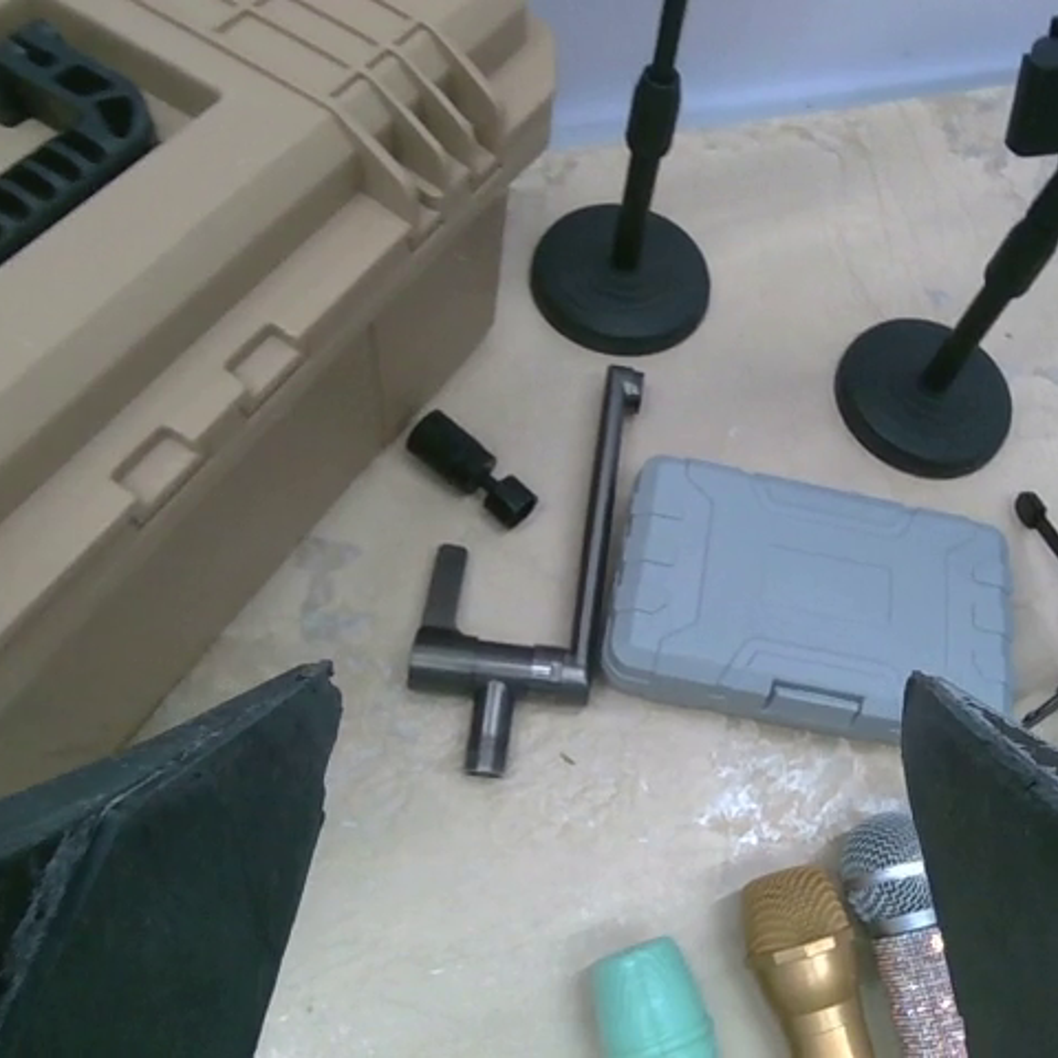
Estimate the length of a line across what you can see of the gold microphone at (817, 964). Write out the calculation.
Real span ≈ 4.1 cm
Opposite edges: (756, 975), (853, 959)
Span in pixels = √((853 − 756)² + (975 − 959)²) = 98 px
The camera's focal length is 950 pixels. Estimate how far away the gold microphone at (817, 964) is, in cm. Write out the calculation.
Distance from the camera = focal length × real span / span in pixels = 950 × 4.1 / 98 = 39.7 cm
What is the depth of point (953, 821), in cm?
12.2
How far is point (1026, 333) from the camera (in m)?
0.625
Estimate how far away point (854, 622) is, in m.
0.453
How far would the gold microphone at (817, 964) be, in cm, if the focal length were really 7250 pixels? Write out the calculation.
Distance from the camera = focal length × real span / span in pixels = 7250 × 4.1 / 98 = 303.3 cm
